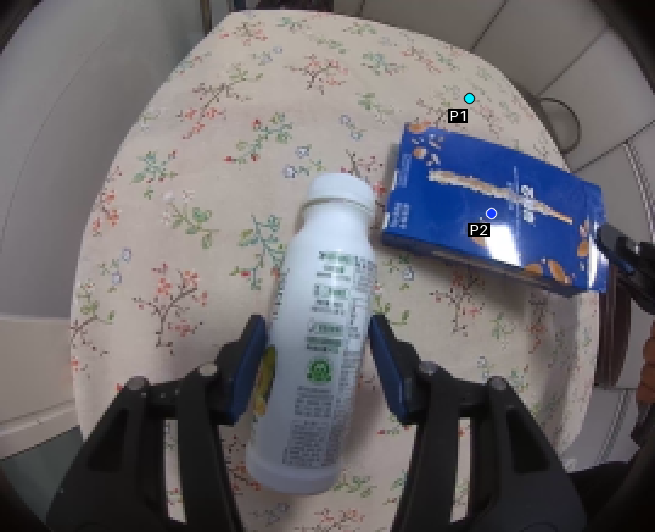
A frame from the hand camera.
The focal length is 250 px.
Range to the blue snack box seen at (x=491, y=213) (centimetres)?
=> 12.5 centimeters.
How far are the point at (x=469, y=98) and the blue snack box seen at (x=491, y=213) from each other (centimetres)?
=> 18.9 centimeters.
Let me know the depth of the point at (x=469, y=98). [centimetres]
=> 20.6 centimeters.
